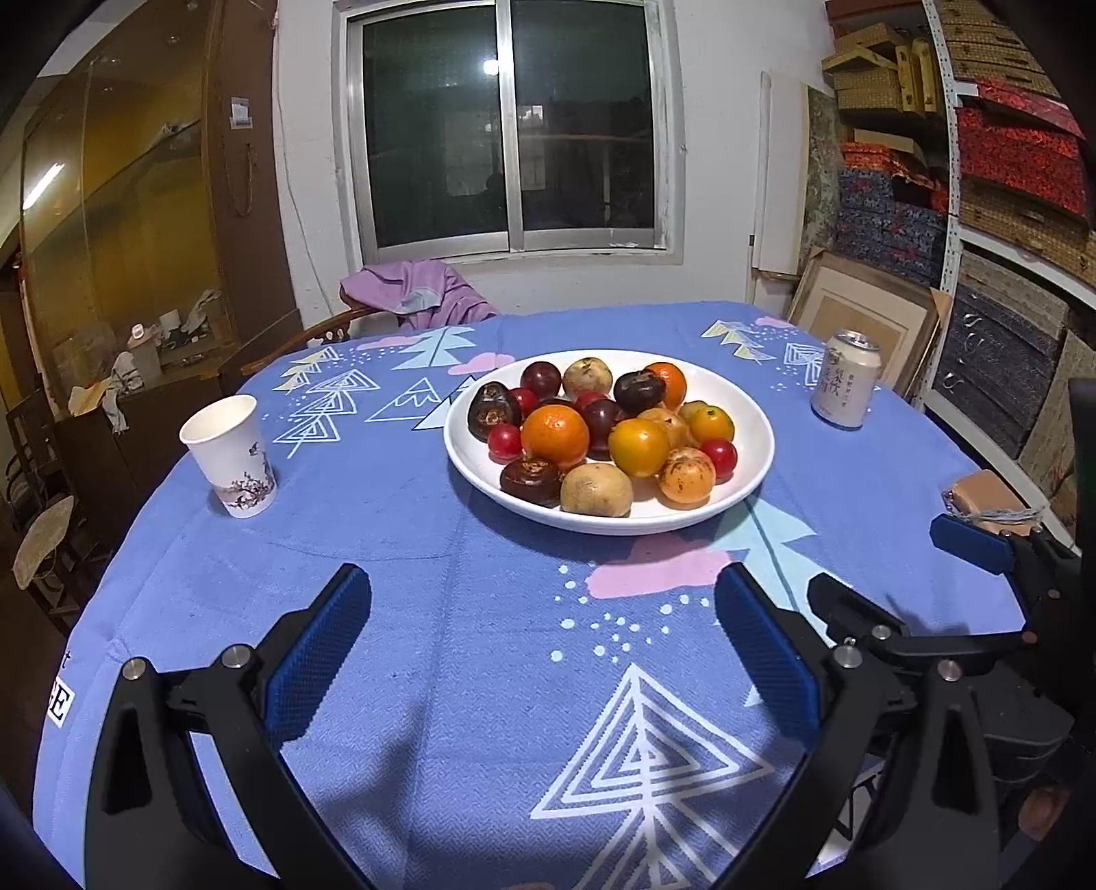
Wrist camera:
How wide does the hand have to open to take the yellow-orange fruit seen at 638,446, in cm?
3.9cm.
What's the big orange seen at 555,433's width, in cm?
4.6cm.
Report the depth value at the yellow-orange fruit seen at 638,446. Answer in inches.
10.0in.
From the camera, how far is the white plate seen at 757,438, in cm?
29.8cm.
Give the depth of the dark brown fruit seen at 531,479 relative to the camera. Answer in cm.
26.2cm.
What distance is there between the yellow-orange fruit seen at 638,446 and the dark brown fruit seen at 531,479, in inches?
2.7in.
